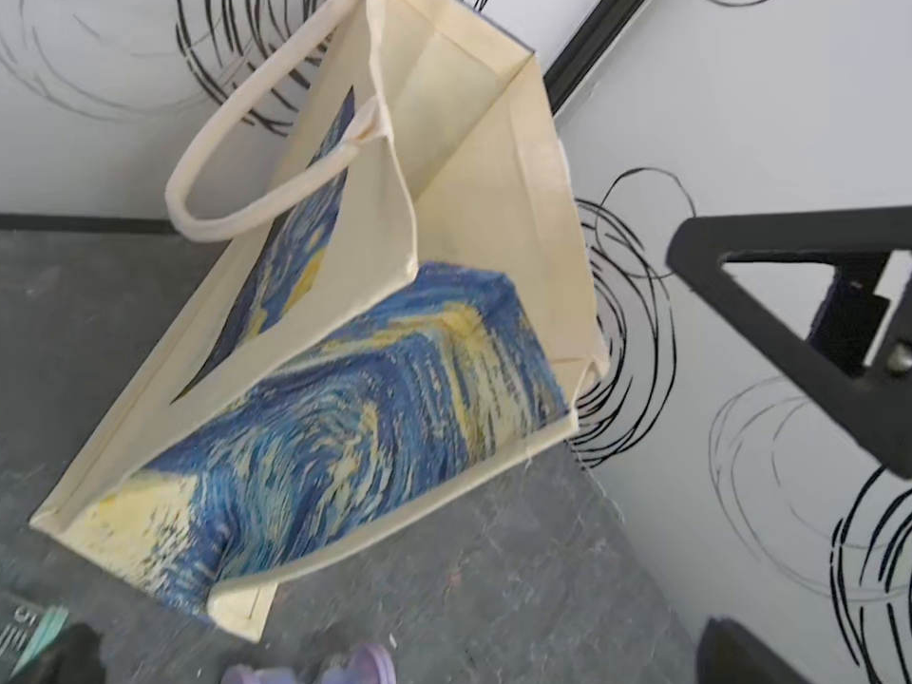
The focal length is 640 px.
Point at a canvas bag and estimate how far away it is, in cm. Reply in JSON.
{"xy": [426, 169], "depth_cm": 56.6}
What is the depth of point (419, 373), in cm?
32.8
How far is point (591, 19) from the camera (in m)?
0.743
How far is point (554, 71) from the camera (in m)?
0.777
